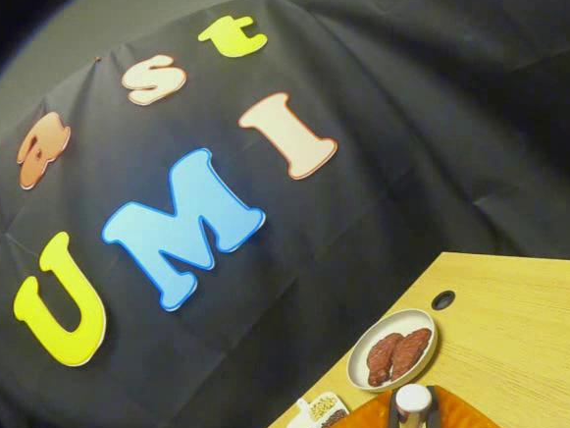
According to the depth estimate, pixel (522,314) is 0.342 m from the camera.
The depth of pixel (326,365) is 0.744 m.
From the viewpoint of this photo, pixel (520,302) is 0.367 m away.
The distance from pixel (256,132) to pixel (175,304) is 0.526 m.
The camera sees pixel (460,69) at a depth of 0.657 m.
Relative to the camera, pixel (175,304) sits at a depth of 0.719 m.
